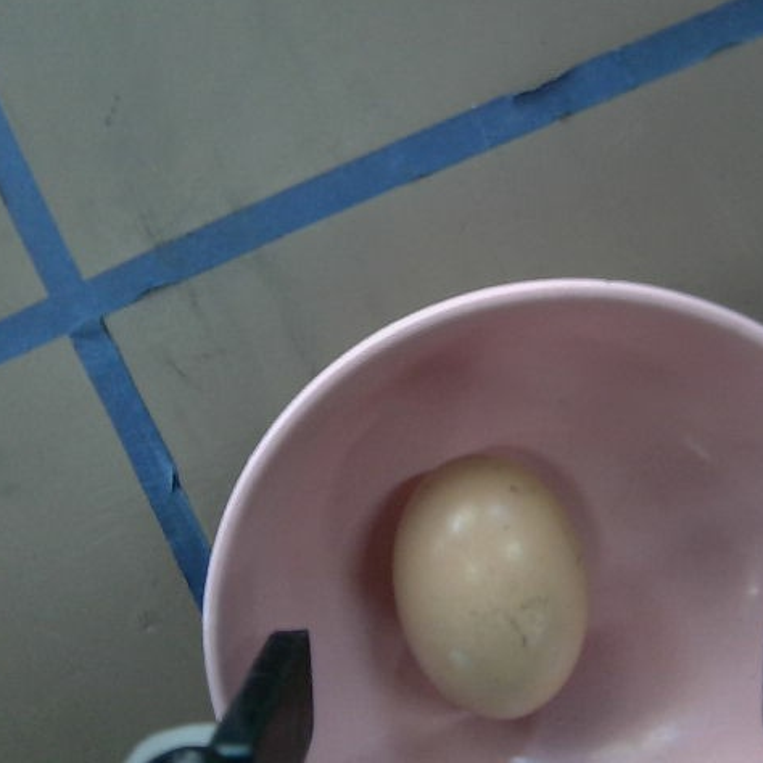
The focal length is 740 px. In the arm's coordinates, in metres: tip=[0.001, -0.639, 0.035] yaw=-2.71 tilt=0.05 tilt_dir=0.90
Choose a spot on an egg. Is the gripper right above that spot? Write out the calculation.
Egg: pixel (488, 585)
Spot straight below the gripper: (533, 646)
Gap right in the image ≈ -0.010 m
Gap up in the image ≈ 0.014 m
Image right, in the arm's axes = (cos(yaw), sin(yaw)) = (cos(-2.71), sin(-2.71)) = (-0.908, -0.418)
Image up, in the arm's axes = (-sin(yaw), cos(yaw)) = (0.418, -0.908)
Move = gap right · image right + gap up · image up = -0.010 · (-0.908, -0.418) + 0.014 · (0.418, -0.908) = (0.015, -0.009) m
Target = tip + move = (0.001, -0.639) + (0.015, -0.009) = (0.016, -0.648) m
Length of the move = √(0.015² + (-0.009)²) = 0.017 m
Lined up (within 0.02 m)? 0.017 < 0.02, so yes
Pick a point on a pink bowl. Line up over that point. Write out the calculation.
Pink bowl: pixel (730, 472)
Spot straight below the gripper: (533, 646)
Gap right in the image ≈ 0.043 m
Gap up in the image ≈ 0.036 m
Image right, in the arm's axes = (cos(yaw), sin(yaw)) = (cos(-2.71), sin(-2.71)) = (-0.908, -0.418)
Image up, in the arm's axes = (-sin(yaw), cos(yaw)) = (0.418, -0.908)
Move = gap right · image right + gap up · image up = 0.043 · (-0.908, -0.418) + 0.036 · (0.418, -0.908) = (-0.024, -0.051) m
Target = tip + move = (0.001, -0.639) + (-0.024, -0.051) = (-0.023, -0.690) m
Length of the move = √((-0.024)² + (-0.051)²) = 0.056 m
Lined up already (within 0.02 m)? 0.056 ≥ 0.02, so no
